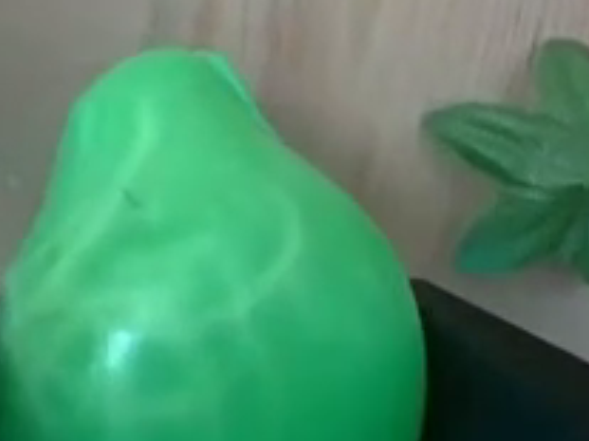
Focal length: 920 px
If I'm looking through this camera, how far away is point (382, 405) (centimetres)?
9.2
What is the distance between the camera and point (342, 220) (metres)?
0.098
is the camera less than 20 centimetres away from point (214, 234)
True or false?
True.
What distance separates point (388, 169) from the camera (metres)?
0.136
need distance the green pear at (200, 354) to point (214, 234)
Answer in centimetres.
1.2
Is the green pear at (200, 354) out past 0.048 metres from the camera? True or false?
True.
